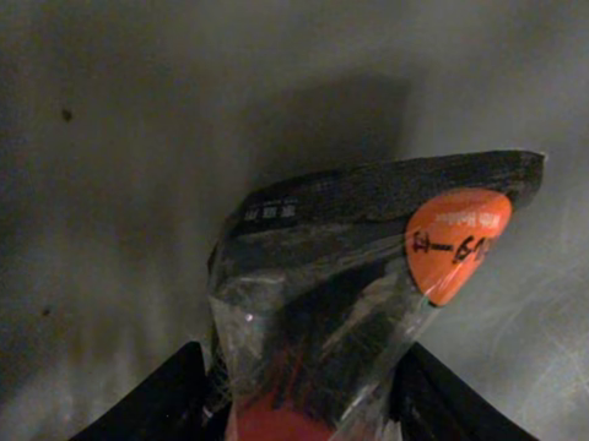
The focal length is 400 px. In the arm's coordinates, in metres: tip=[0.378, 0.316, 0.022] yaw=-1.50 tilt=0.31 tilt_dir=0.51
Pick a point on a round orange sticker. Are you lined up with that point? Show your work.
Round orange sticker: pixel (457, 246)
Spot straight below the gripper: (301, 355)
Gap right in the picture ~ 0.029 m
Gap up in the picture ~ 0.035 m
Picture right, in the arm's axes = (cos(yaw), sin(yaw)) = (cos(-1.50), sin(-1.50)) = (0.071, -0.997)
Picture up, in the arm's axes = (-sin(yaw), cos(yaw)) = (0.997, 0.071)
Move = gap right * picture right + gap up * picture up = 0.029 * (0.071, -0.997) + 0.035 * (0.997, 0.071) = (0.037, -0.026) m
Goal = tip + move = (0.378, 0.316) + (0.037, -0.026) = (0.415, 0.290) m
Length of the move = sqrt(0.037**2 + (-0.026)**2) = 0.045 m
Lined up (within 0.02 m)? 0.045 >= 0.02, so no
